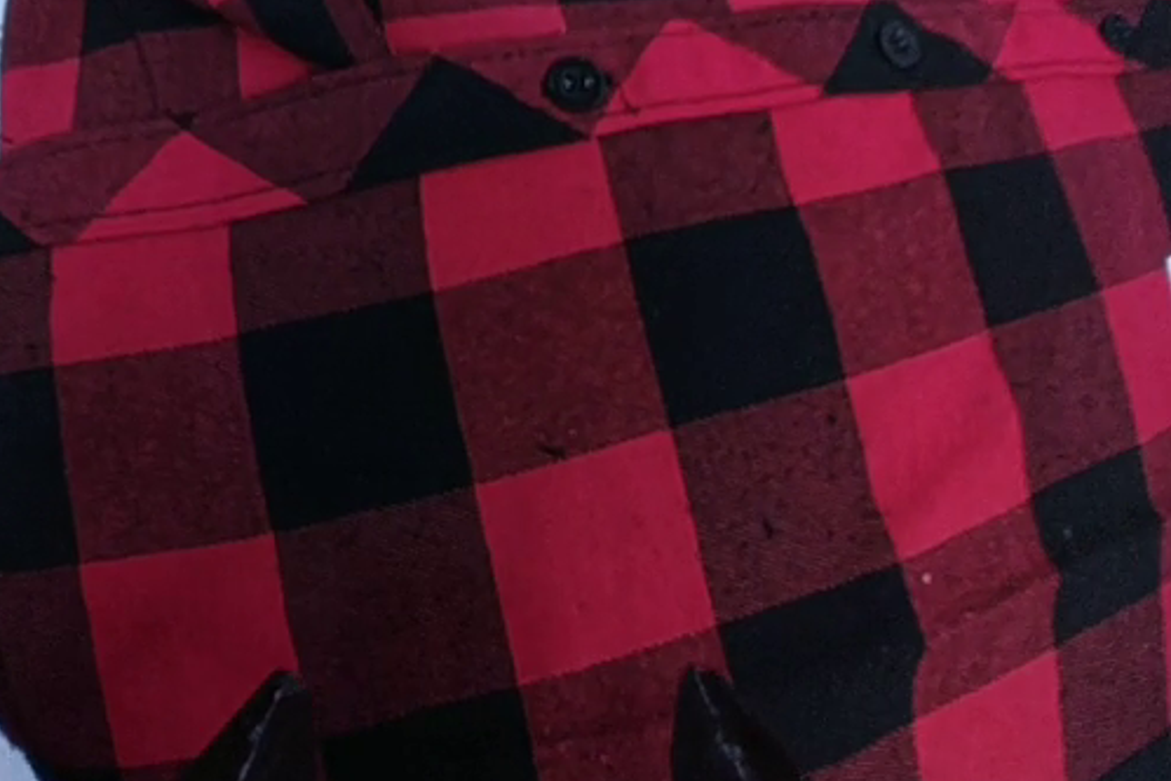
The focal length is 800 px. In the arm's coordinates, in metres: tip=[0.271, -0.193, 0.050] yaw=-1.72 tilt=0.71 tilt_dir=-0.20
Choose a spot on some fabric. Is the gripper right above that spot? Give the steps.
Fabric: at (601, 221)
Going straight down, the gripper lands at: (486, 651)
Gap right in the picture ~ 0.023 m
Gap up in the picture ~ 0.082 m
Picture right, in the arm's axes = (cos(yaw), sin(yaw)) = (cos(-1.72), sin(-1.72)) = (-0.149, -0.989)
Picture up, in the arm's axes = (-sin(yaw), cos(yaw)) = (0.989, -0.149)
Move = gap right * picture right + gap up * picture up = 0.023 * (-0.149, -0.989) + 0.082 * (0.989, -0.149) = (0.078, -0.035) m
New position = tip + move = (0.271, -0.193) + (0.078, -0.035) = (0.349, -0.228) m
Distance to move = sqrt(0.078**2 + (-0.035)**2) = 0.085 m
Lined up (within 0.02 m)? 0.085 >= 0.02, so no
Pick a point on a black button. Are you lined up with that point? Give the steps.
Black button: at (576, 85)
Going straight down, the gripper lands at: (486, 651)
Gap right in the picture ~ 0.018 m
Gap up in the picture ~ 0.113 m
Picture right, in the arm's axes = (cos(yaw), sin(yaw)) = (cos(-1.72), sin(-1.72)) = (-0.149, -0.989)
Picture up, in the arm's axes = (-sin(yaw), cos(yaw)) = (0.989, -0.149)
Move = gap right * picture right + gap up * picture up = 0.018 * (-0.149, -0.989) + 0.113 * (0.989, -0.149) = (0.109, -0.035) m
New position = tip + move = (0.271, -0.193) + (0.109, -0.035) = (0.380, -0.228) m
Distance to move = sqrt(0.109**2 + (-0.035)**2) = 0.114 m
Lined up (within 0.02 m)? 0.114 >= 0.02, so no
